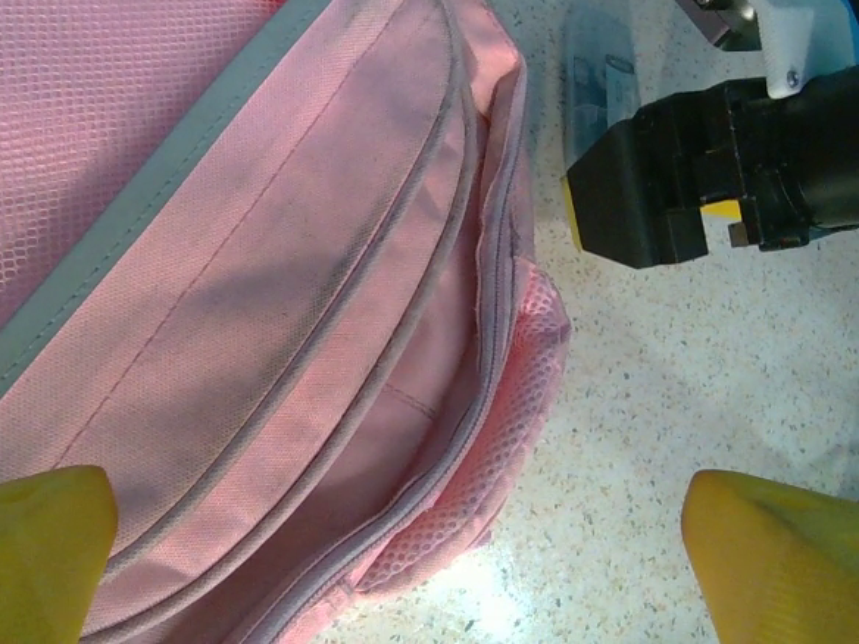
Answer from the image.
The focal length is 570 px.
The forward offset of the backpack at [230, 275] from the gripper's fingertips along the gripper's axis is 62 millimeters.
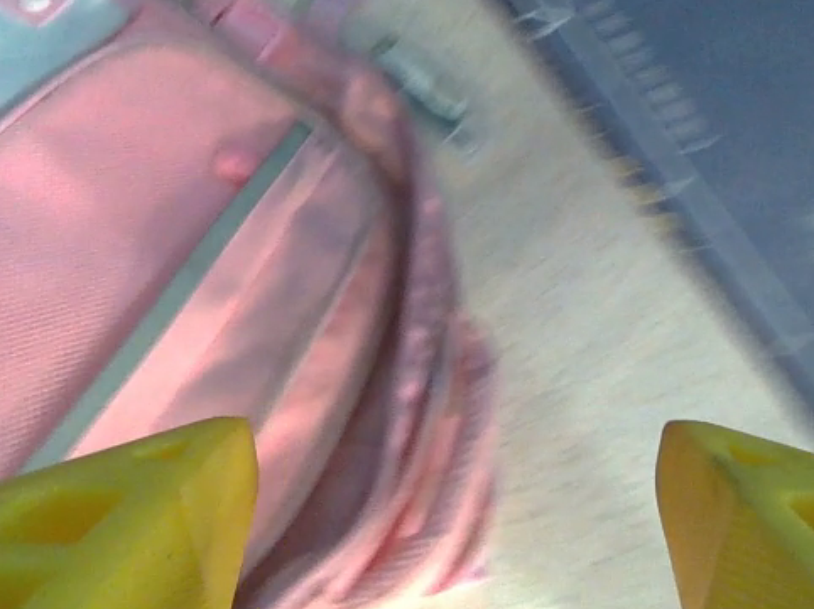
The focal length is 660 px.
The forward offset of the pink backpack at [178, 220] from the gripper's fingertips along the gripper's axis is 169 millimeters.
